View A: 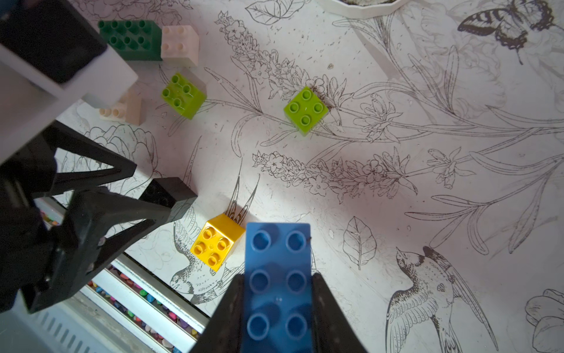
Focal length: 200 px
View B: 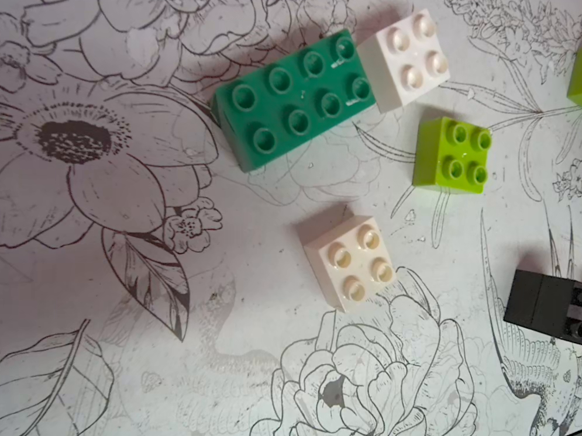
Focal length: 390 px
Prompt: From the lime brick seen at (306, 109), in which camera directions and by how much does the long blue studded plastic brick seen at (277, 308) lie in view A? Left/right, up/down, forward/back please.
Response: 2.8 centimeters left, then 11.1 centimeters down, then 10.5 centimeters back

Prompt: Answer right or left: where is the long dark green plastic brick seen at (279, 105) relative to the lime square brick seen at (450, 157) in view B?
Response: Left

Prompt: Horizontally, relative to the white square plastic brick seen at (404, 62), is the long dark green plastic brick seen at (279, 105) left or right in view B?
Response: Left

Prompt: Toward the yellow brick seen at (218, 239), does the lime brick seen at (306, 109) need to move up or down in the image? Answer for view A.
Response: Down

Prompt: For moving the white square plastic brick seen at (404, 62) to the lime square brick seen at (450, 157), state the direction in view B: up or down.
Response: Down

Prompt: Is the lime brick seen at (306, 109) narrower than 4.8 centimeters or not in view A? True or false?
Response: True

